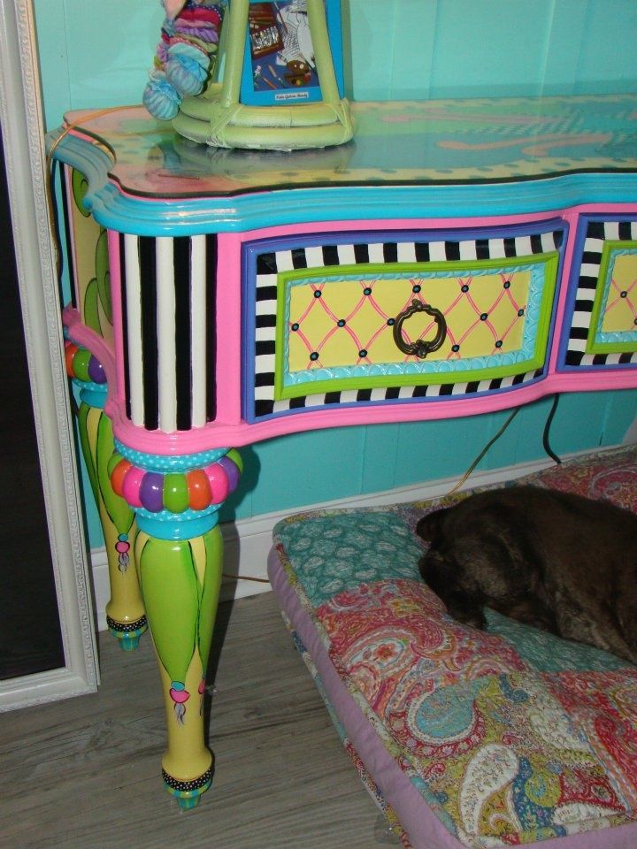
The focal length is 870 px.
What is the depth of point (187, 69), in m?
0.940
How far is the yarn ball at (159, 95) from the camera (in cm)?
99.3
